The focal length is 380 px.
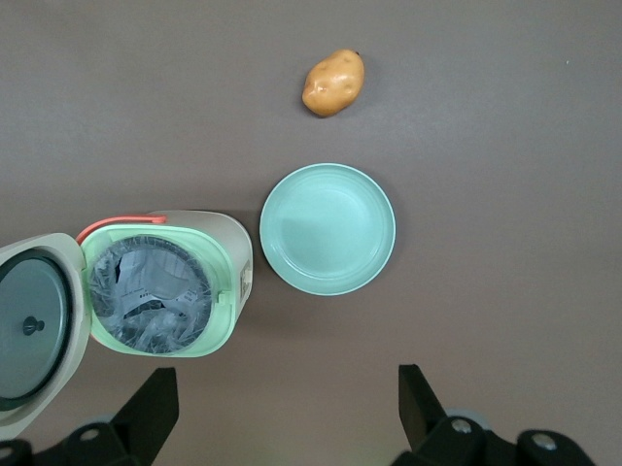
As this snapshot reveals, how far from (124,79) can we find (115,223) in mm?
251

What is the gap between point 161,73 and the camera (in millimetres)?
540

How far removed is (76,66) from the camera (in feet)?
1.780

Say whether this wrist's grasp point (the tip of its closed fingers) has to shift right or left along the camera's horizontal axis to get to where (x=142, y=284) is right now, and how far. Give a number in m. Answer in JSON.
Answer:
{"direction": "left", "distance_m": 0.180}

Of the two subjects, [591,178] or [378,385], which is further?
[378,385]

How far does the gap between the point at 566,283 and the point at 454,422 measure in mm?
602

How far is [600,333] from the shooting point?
594 millimetres

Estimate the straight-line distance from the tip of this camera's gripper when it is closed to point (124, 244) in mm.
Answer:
323

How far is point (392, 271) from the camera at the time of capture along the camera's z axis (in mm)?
587

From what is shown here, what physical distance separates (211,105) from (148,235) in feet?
0.779

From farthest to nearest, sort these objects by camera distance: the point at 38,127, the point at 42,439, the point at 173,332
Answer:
1. the point at 42,439
2. the point at 38,127
3. the point at 173,332

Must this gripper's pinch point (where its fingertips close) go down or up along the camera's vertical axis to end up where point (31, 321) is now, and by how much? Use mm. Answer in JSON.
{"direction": "down", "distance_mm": 31}

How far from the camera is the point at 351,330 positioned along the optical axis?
610mm

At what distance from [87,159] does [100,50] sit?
159mm

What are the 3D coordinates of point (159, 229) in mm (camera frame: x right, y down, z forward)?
(-171, -4, 411)

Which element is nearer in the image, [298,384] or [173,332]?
[173,332]

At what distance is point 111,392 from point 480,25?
0.828 m

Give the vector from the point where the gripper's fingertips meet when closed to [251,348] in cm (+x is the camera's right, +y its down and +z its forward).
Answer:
(-9.7, 13.8, 46.9)

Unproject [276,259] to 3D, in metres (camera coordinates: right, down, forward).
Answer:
(-0.059, 0.040, 0.573)

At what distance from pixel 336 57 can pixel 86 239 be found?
1.224 feet

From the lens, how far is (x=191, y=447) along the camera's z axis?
670mm

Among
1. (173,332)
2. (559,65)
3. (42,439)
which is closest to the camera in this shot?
(173,332)

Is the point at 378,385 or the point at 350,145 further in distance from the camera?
the point at 378,385

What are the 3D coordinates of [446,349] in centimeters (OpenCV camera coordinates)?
(21.5, 19.1, 61.1)

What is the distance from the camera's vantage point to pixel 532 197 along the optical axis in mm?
555

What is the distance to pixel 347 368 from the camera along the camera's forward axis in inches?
24.60

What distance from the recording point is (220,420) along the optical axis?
2.153ft
